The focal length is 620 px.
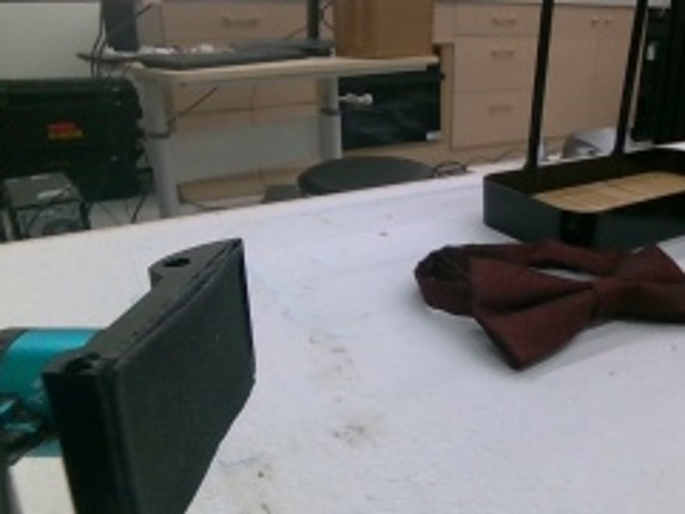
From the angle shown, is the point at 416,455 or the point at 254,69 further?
the point at 254,69

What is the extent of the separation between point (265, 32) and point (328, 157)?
69.7 centimetres

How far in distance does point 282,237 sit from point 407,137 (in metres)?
2.64

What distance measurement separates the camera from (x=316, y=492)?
189 millimetres

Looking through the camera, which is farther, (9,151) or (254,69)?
(9,151)

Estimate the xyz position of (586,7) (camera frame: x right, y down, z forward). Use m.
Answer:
(1.222, -1.258, 2.918)

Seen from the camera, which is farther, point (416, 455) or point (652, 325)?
point (652, 325)

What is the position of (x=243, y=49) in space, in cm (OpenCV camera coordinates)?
(-26.4, -56.7, 173.2)

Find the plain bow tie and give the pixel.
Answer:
[575, 293]

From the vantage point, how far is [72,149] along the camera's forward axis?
2.46 m

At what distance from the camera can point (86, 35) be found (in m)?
2.74

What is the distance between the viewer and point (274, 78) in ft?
4.87

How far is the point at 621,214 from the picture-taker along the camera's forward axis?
33.2cm

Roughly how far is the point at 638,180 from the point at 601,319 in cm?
23.1

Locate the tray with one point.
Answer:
[575, 208]

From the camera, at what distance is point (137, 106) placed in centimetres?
243.9

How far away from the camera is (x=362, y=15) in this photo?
162.5 cm

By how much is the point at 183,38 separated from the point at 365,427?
241.0 centimetres

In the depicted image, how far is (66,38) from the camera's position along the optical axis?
8.944ft
